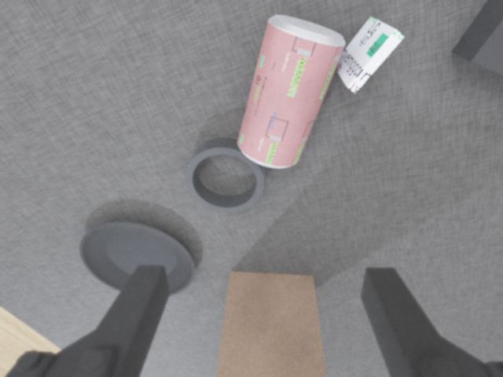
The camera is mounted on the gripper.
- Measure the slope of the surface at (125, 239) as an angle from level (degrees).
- 0°
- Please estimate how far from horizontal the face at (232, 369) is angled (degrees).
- 90°
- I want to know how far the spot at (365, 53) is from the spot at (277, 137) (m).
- 0.096 meters
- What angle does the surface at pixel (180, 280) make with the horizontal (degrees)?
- 31°
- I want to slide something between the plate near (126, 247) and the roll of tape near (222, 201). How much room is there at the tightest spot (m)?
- 0.080 meters
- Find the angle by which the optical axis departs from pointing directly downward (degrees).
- 36°
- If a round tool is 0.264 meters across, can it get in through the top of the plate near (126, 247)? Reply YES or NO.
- NO
